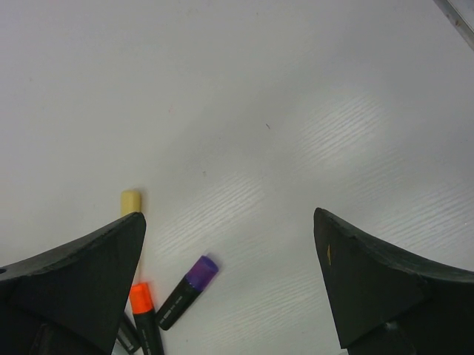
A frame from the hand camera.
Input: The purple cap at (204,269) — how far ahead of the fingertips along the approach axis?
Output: ~5.2 cm
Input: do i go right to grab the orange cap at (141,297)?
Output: No
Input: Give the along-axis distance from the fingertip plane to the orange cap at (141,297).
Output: ~3.7 cm
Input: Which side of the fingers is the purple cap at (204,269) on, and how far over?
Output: Left by 3.2 cm
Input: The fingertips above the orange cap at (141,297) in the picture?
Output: Yes
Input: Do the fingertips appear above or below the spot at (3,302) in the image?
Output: Above
